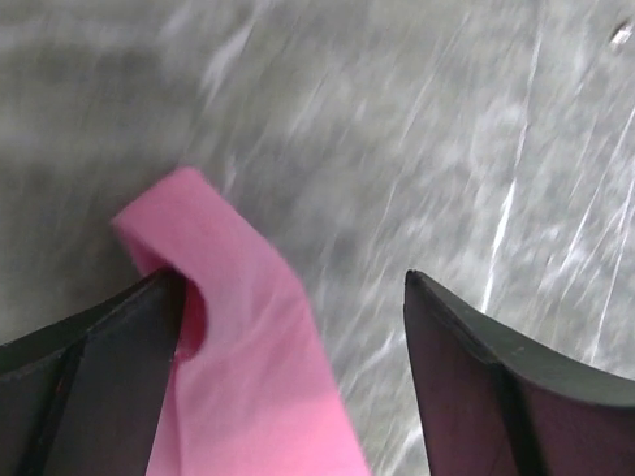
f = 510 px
Operator: How far to the left or right of where the gripper is pointing is the pink cloth at pixel x=256, y=449?
Robot: Left by 1.4 centimeters
